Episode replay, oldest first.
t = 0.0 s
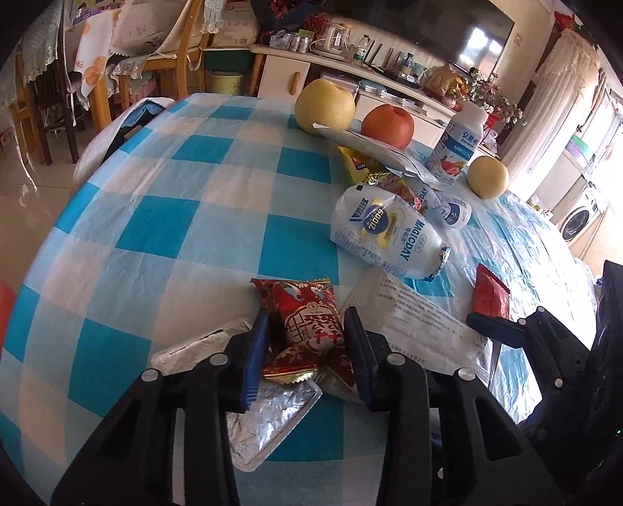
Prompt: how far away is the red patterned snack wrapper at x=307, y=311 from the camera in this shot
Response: 11.5 cm.

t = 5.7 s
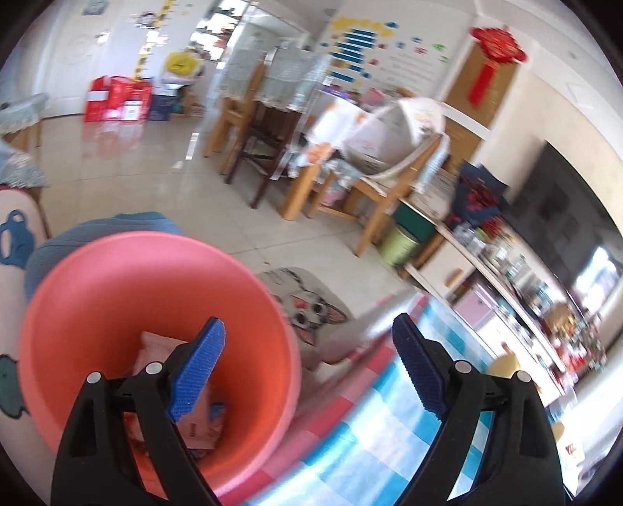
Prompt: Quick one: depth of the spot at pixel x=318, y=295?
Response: 60.9 cm.

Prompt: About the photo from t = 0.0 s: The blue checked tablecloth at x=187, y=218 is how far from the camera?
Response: 16.1 cm.

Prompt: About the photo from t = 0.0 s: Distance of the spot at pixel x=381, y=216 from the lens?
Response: 16.8 cm.

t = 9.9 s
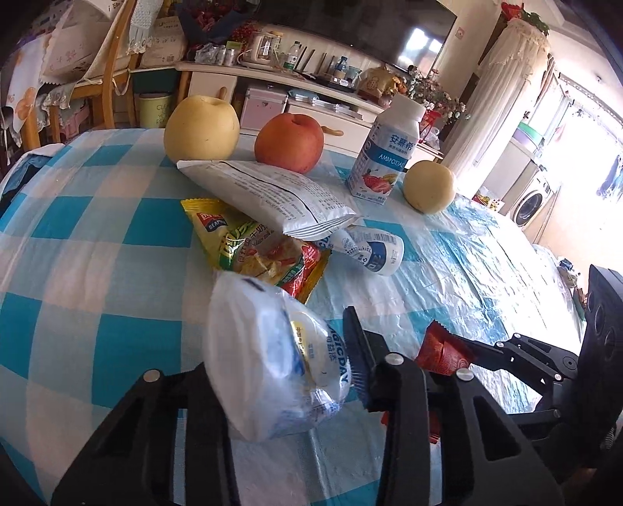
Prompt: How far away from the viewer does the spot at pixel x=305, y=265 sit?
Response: 14.4 cm.

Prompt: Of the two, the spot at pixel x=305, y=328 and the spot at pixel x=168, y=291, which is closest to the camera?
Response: The spot at pixel x=305, y=328.

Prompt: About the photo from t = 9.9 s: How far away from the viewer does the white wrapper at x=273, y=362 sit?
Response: 6.5 cm.

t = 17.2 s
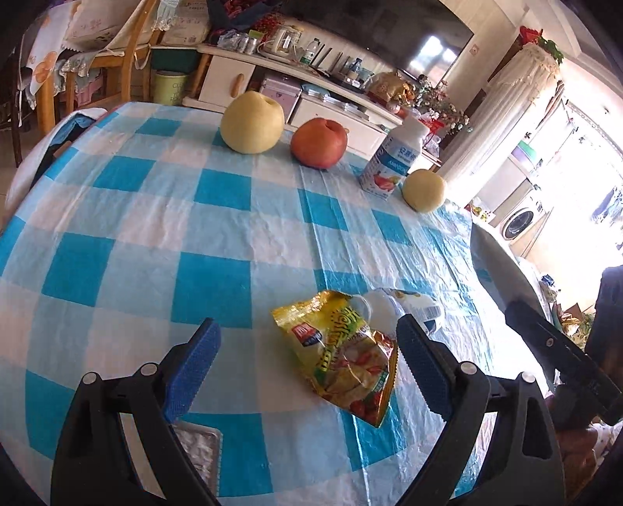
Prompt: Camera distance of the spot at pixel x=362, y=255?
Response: 24.7 cm.

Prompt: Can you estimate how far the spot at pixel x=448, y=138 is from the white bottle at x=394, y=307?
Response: 196.1 cm.

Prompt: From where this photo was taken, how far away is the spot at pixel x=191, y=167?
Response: 22.0 cm.

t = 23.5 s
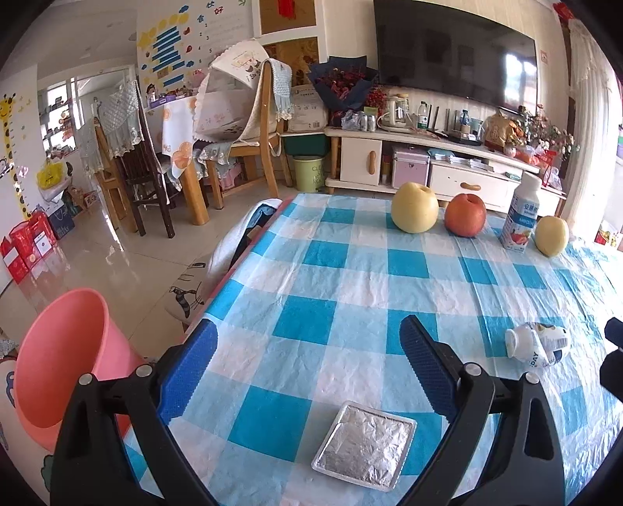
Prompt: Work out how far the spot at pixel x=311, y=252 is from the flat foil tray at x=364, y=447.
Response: 25.0 cm.

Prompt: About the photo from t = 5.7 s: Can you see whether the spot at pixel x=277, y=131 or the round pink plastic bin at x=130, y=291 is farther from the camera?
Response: The spot at pixel x=277, y=131.

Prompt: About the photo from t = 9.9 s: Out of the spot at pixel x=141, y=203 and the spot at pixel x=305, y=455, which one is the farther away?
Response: The spot at pixel x=141, y=203.

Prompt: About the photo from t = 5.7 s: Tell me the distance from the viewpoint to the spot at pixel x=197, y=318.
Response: 24.3 cm.

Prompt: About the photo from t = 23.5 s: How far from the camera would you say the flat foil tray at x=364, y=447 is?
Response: 12.5 cm.

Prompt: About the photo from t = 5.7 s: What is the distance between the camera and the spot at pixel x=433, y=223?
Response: 134.1 cm.

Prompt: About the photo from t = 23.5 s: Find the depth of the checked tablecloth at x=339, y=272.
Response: 29.2 cm.

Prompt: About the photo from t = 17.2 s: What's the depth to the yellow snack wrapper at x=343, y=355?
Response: 13.9 cm.

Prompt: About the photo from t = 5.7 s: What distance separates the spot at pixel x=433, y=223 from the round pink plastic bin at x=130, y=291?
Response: 152.1 cm.

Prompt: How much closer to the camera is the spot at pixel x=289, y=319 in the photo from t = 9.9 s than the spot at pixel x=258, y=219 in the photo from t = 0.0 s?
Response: 9.7 cm.

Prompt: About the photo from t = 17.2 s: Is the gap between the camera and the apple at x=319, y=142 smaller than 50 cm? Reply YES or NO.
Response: YES.

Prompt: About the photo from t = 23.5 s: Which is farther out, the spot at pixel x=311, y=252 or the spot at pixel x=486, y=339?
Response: The spot at pixel x=311, y=252.

